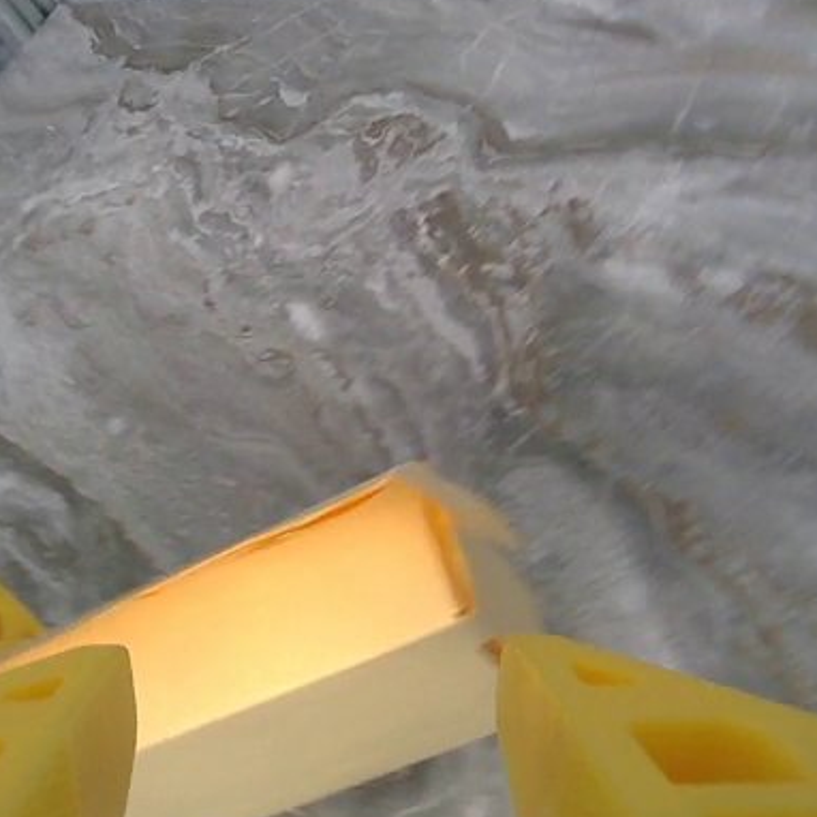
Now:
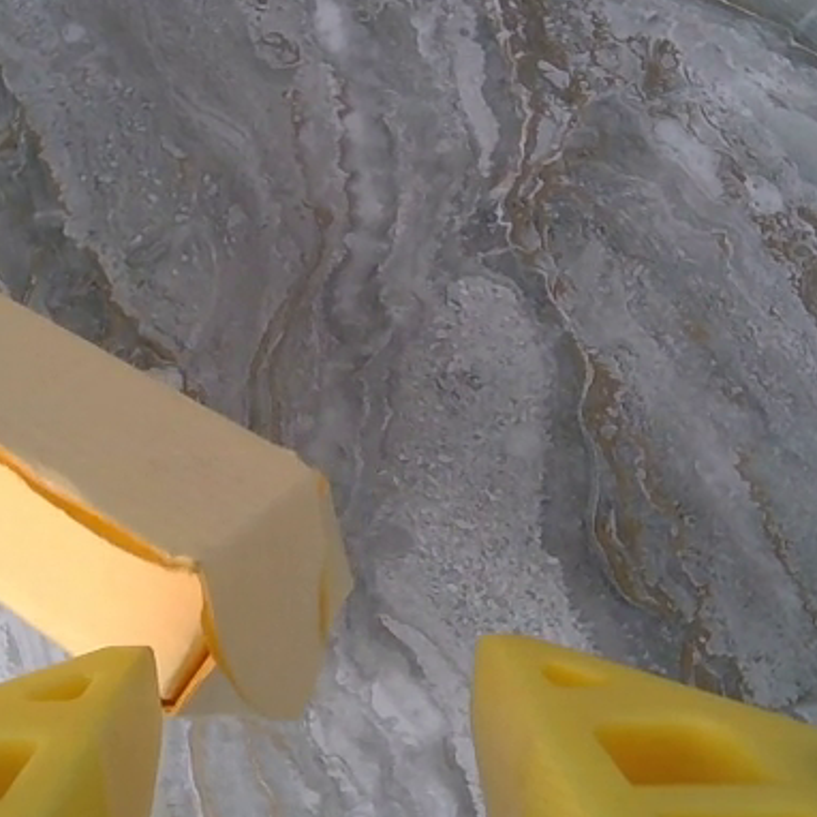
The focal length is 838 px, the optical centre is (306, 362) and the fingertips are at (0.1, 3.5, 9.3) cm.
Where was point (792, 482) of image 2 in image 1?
out of view
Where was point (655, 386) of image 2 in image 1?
[719, 489]
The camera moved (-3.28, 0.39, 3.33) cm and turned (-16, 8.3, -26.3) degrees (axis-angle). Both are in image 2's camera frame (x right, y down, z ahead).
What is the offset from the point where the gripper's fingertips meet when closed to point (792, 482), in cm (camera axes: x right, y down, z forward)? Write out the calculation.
Same point in image 1: out of view, so can't triangulate
Depth by eye ≈ 26.8 cm
Right of the camera ≈ 15.7 cm
Down from the camera ≈ 3.9 cm
From the fingertips = (right, down, depth) - fingertips = (15.7, 3.9, 26.8) - (0.1, 3.5, 9.3) = (15.6, 0.4, 17.5) cm
Would closing now pinch that exact spot? no
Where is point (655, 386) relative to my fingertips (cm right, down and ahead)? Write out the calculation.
Same point in image 1: (719, 489)
Lens distortion: small
With the camera's turn undone = (719, 489) rotated by (16, -8.3, 26.3) degrees = (532, 391)
Shift in x = 532 - 655 = -123 px
Pixels from centre = 532 - 306 = 226 px
Depth = (focal length × move right - pixels from centre × move ahead) / shift = (838 × (-3.28) - 226 × 3.33) / (-123) = (-2748.64 - 752.58) / (-123) = -3501.22 / (-123) = 28.5 cm
Right of the camera = (x - centre x) × depth / focal length = (655 - 306) × 28.5 / 838 = 11.9 cm
Down from the camera = (y - centre y) × depth / focal length = (386 - 362) × 28.5 / 838 = 0.8 cm
From the fingertips = (right, down, depth) - fingertips = (11.9, 0.8, 28.5) - (0.1, 3.5, 9.3) = (11.8, -2.7, 19.2) cm
Would closing now pinch that exact spot? no
